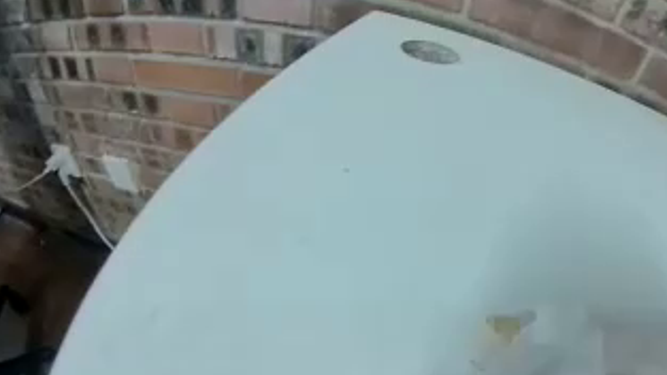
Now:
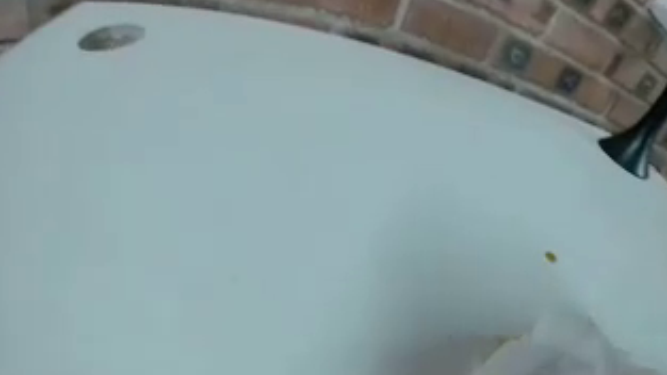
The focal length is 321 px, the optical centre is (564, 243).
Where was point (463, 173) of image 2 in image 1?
out of view
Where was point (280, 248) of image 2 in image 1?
[640, 249]
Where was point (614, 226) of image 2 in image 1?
out of view
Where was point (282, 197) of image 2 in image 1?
[627, 215]
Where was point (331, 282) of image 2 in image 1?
out of view
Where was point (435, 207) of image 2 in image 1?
out of view
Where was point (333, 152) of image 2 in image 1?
[640, 187]
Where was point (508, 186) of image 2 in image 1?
out of view
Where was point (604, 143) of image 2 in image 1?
out of view
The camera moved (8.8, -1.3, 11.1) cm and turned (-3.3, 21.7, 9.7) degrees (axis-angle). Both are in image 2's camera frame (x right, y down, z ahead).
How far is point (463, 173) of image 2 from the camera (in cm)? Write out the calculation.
Same point in image 1: out of view, so can't triangulate
Depth by eye ≈ 22.6 cm
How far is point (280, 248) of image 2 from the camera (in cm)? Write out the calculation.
Same point in image 1: (640, 249)
Lens distortion: too large to triangulate
Depth by eye ≈ 11.1 cm
